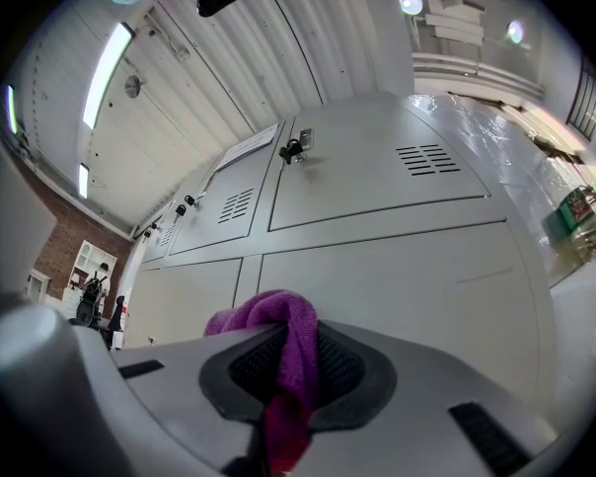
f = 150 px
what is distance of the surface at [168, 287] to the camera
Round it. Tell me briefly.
Roughly 22 cm from the viewpoint.
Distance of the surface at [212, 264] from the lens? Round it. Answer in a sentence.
The surface at [212, 264] sits about 19 cm away.
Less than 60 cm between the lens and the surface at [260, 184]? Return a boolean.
true
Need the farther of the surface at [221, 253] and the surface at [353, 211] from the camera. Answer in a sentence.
My answer is the surface at [221, 253].
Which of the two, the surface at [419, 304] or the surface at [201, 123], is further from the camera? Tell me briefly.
The surface at [201, 123], I'd say.
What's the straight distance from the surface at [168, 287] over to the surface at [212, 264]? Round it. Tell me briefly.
Approximately 14 cm.
